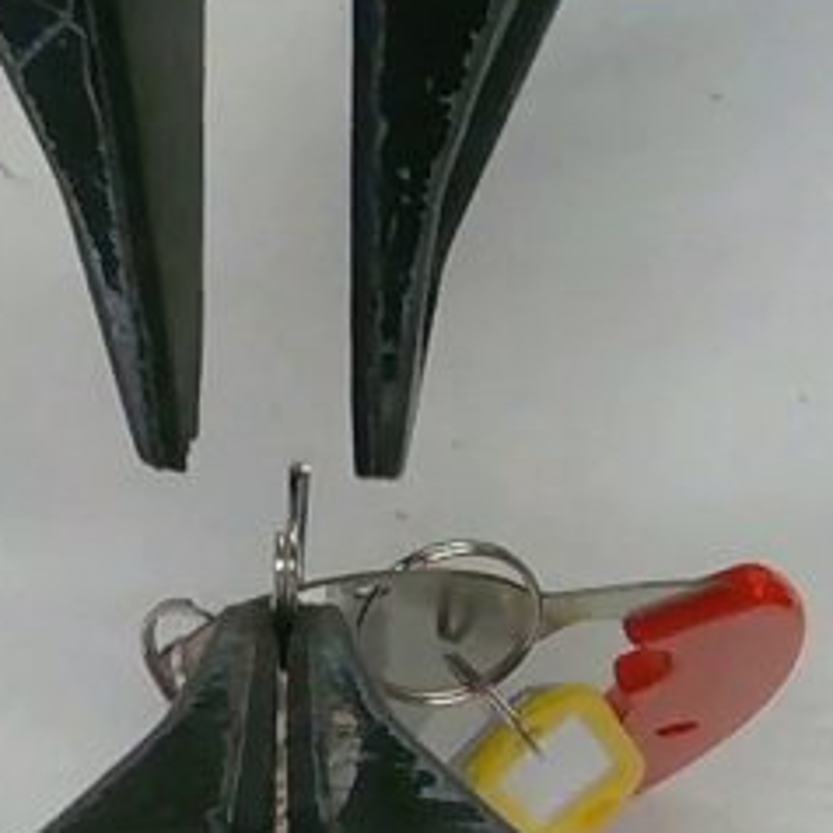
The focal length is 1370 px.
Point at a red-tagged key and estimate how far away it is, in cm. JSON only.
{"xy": [708, 666], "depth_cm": 18.1}
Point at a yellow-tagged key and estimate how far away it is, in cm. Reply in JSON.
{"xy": [558, 792], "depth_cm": 18.8}
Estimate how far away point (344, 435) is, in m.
0.33
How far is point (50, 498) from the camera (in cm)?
34.6
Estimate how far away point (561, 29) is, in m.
0.35
